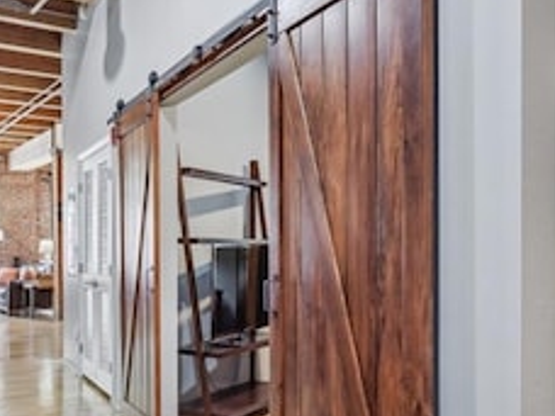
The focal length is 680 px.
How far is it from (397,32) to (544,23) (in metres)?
1.30

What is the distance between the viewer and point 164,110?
13.6ft

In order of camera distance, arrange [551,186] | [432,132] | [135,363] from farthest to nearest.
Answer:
[135,363], [432,132], [551,186]

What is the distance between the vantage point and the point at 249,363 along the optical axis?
569cm

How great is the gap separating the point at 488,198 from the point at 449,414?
594mm

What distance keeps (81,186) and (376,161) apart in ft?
15.6

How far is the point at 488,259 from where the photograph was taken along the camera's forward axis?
170 centimetres

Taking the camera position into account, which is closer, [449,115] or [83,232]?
[449,115]

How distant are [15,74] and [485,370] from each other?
7571 mm

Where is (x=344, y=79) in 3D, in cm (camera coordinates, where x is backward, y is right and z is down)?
(-224, 22, -41)

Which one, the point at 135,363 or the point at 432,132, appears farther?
the point at 135,363

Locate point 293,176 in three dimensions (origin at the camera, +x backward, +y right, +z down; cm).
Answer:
(-252, 6, -11)

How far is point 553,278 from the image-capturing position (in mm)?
696

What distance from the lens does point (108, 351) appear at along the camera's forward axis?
552cm

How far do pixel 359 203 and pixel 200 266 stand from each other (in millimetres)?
3421

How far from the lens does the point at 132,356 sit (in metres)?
4.58

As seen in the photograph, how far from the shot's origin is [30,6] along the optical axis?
6297 millimetres

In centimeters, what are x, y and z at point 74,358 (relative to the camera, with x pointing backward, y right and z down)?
(-666, -202, 152)

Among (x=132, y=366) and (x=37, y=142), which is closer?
(x=132, y=366)

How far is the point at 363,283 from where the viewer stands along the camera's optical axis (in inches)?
82.2

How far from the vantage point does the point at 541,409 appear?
0.69m

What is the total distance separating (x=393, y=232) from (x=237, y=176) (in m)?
3.67

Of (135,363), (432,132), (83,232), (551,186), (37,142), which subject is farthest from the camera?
(37,142)
